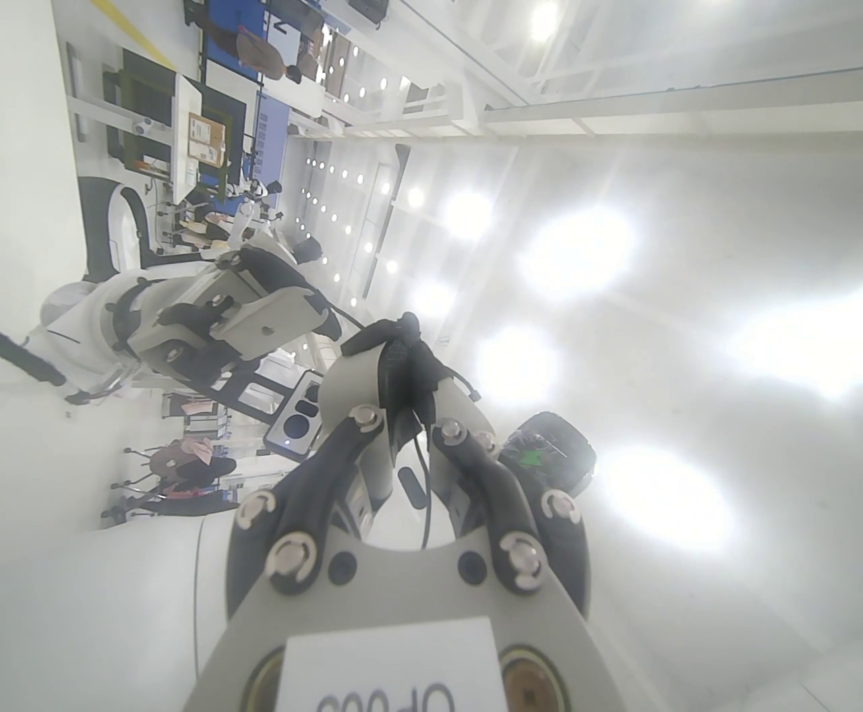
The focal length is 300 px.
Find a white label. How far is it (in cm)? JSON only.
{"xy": [388, 665], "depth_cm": 4.9}
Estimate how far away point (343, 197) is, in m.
6.319
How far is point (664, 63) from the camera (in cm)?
180.1
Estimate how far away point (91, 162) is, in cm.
203.3
